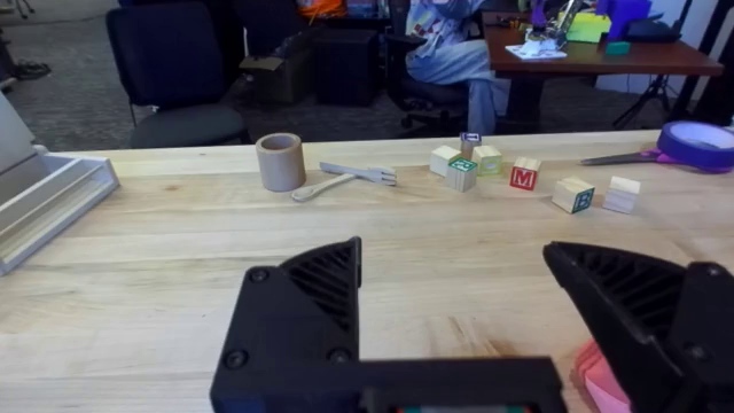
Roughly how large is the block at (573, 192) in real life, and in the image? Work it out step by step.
True size ≈ 4.1 cm
Opposite edges: (568, 211), (578, 178)
Size in the image = √((578 − 568)² + (211 − 178)²) = 34 px
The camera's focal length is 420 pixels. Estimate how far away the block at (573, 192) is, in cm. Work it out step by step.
Depth = focal length × true size / size in the image = 420 × 4.1 / 34 = 50.6 cm
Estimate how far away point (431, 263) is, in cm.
42.9
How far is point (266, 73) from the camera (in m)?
2.47
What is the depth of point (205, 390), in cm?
32.0
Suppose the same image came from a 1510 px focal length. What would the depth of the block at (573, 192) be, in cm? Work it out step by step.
Depth = focal length × true size / size in the image = 1510 × 4.1 / 34 = 182.1 cm
